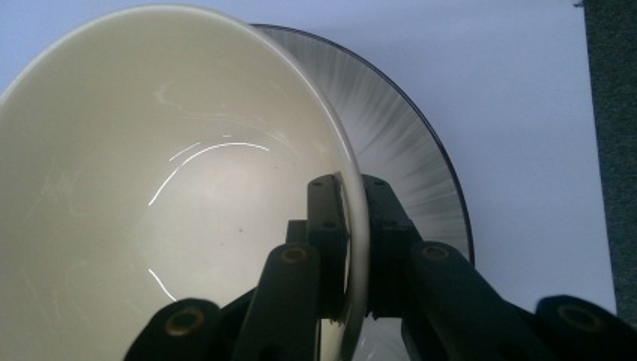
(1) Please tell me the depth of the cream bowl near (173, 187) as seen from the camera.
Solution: Roughly 16.1 cm.
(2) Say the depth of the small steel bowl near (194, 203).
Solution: Not in this picture.
